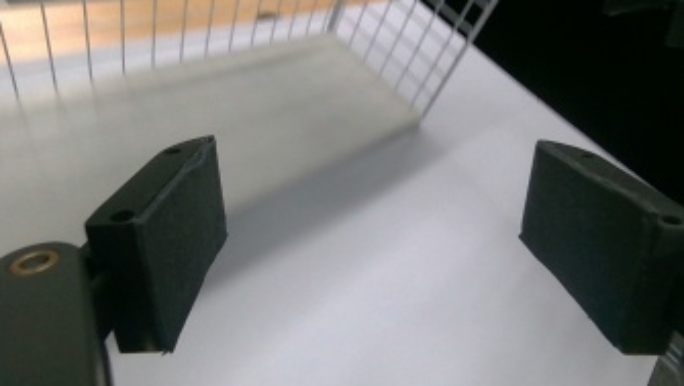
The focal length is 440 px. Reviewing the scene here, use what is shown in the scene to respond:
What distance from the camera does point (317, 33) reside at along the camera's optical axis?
0.496 meters

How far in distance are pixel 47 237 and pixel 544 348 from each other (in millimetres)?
351

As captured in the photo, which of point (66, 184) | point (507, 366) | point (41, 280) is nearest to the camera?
point (41, 280)

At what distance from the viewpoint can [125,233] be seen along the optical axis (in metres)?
0.069

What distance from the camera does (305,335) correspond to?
287 mm

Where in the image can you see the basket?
(444, 45)

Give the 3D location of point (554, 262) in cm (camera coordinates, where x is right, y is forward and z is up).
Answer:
(4.7, 9.8, -1.5)

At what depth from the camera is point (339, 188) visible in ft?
1.229

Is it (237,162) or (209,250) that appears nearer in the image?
(209,250)

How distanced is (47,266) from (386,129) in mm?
379

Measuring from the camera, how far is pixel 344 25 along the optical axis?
1.727 ft

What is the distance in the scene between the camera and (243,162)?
1.115 feet

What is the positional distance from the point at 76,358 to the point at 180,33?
1.381 feet

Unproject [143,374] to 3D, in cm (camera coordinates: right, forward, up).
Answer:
(-10.7, 24.3, -9.8)

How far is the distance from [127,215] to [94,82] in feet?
1.052

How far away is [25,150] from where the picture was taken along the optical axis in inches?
11.20

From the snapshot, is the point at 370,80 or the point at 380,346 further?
the point at 370,80

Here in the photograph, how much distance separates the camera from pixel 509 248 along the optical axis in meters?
0.400
